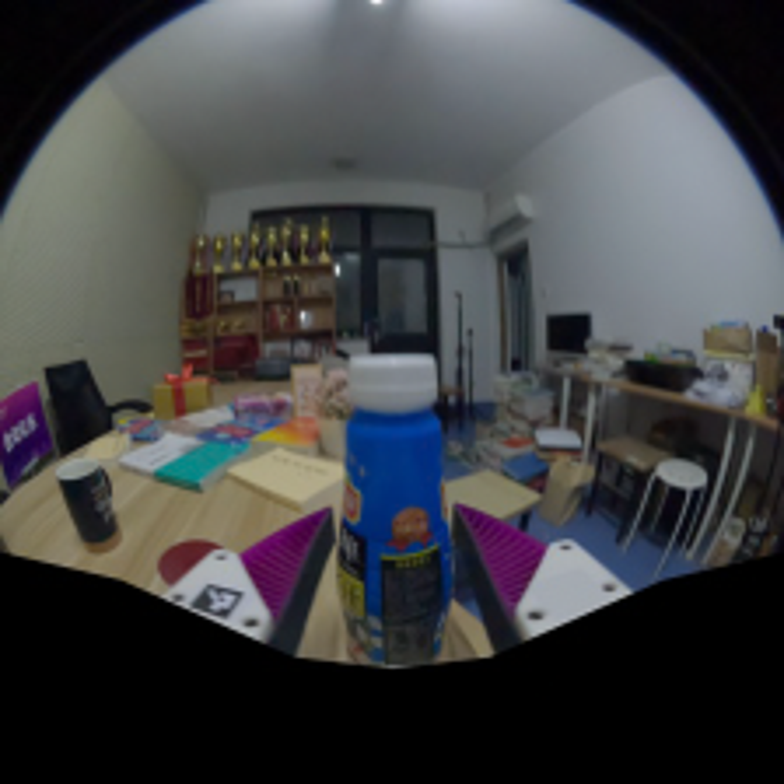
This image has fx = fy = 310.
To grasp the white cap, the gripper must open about 2.0 centimeters.
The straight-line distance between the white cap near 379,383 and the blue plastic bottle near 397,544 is 5.9 centimeters.
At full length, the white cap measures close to 3.1 centimeters.
